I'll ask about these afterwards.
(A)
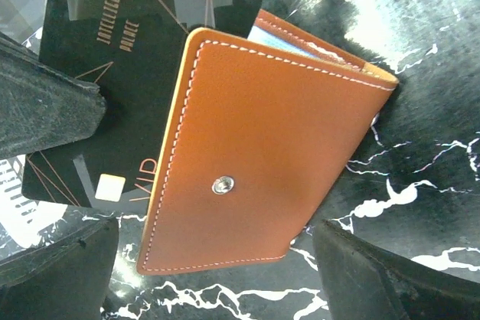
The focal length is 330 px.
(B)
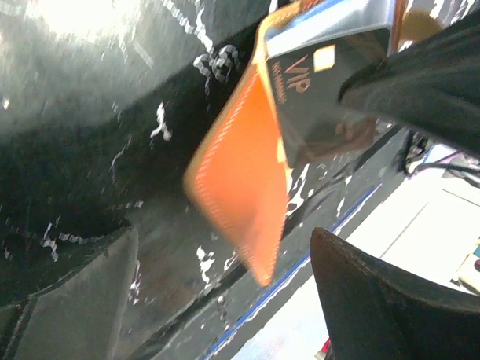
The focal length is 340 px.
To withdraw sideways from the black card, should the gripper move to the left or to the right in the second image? left
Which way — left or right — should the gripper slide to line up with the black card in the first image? left
